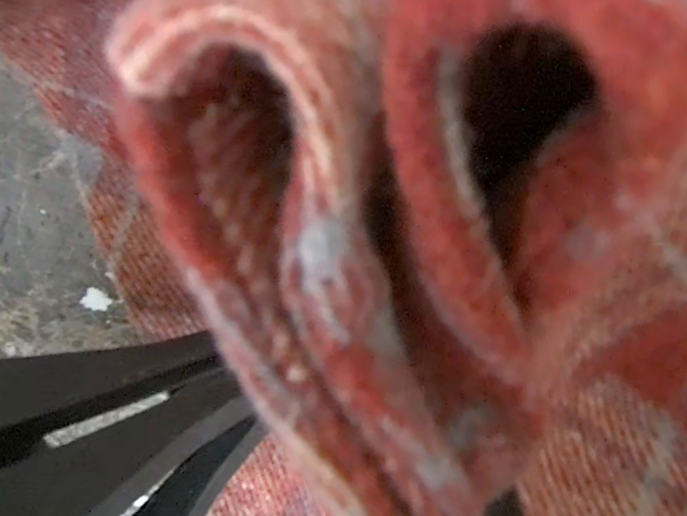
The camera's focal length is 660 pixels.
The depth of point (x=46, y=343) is 23.9 cm.
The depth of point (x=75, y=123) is 19.3 cm.
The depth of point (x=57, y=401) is 16.2 cm.
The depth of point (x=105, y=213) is 19.9 cm.
